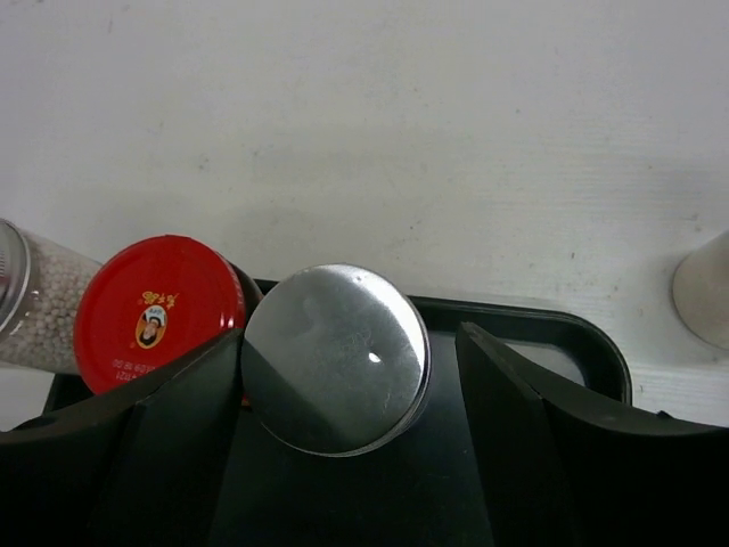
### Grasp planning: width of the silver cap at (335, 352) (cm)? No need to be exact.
Probably around 6cm.

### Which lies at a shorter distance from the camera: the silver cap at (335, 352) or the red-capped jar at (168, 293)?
Closer: the silver cap

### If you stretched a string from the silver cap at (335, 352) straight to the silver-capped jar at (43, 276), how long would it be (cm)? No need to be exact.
13cm or so.

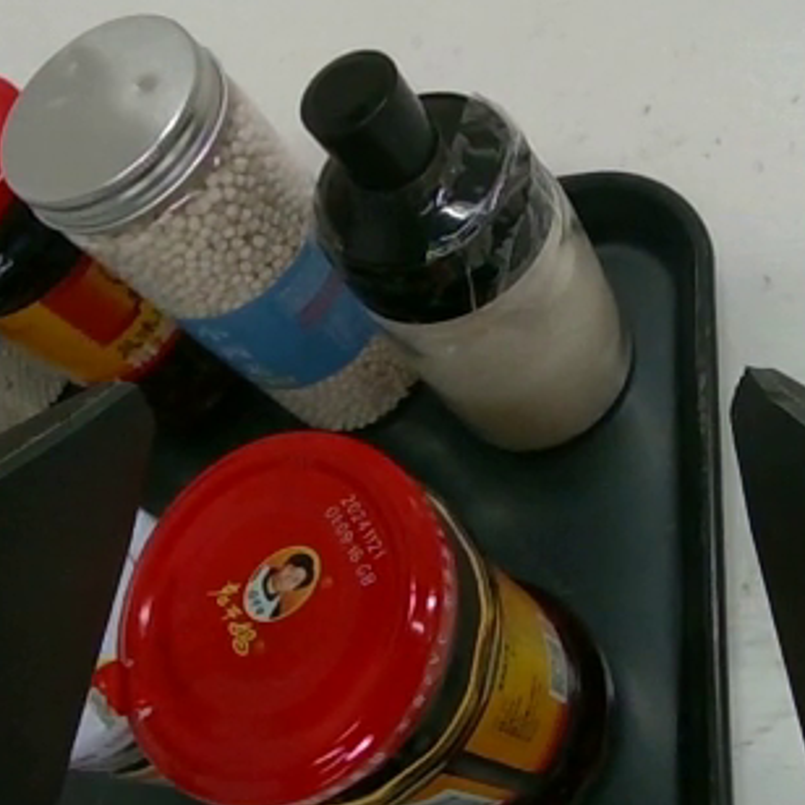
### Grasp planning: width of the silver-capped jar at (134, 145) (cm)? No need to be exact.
Probably around 5cm.

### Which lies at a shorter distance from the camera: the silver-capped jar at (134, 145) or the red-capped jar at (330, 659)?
Closer: the red-capped jar

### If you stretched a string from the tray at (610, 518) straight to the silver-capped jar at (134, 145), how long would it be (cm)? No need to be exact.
17cm or so.

